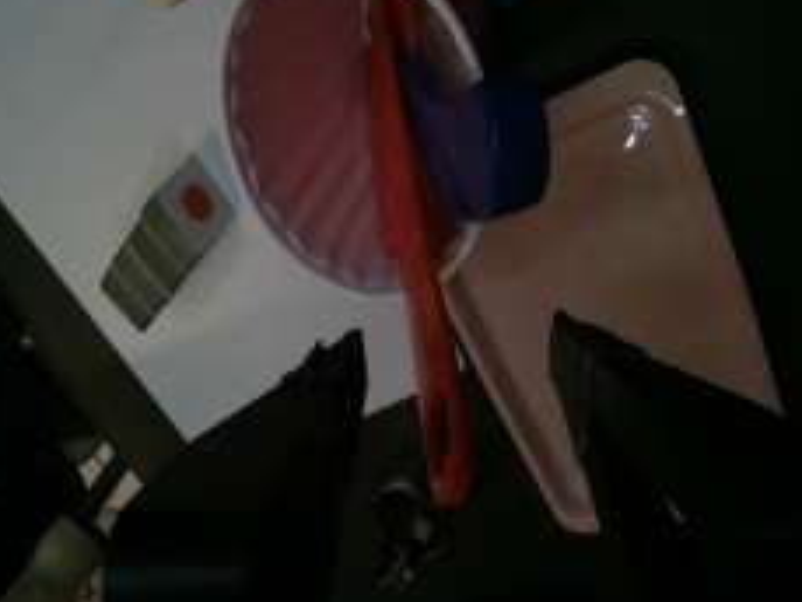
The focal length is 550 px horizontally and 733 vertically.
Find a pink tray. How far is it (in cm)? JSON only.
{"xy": [628, 236], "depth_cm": 29.1}
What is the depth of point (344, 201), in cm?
23.2
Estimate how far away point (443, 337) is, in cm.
14.7
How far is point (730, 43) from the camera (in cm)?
24.0
